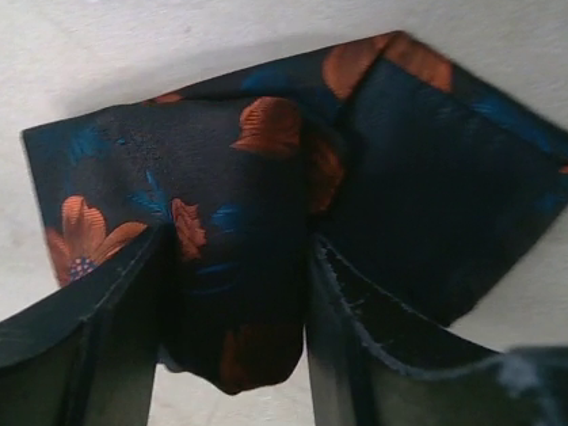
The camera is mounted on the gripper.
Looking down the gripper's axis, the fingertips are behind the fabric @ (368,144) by 13 millimeters.
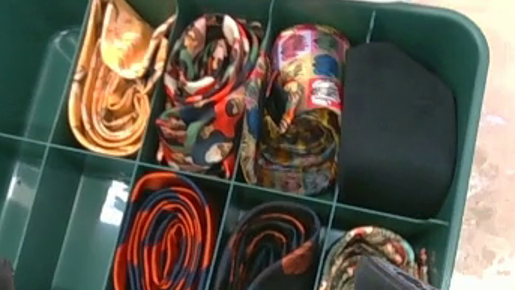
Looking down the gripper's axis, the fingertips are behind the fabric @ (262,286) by 88 millimeters.
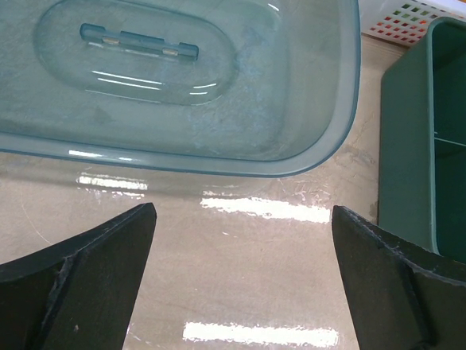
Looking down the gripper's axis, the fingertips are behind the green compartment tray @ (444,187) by 104 millimeters.
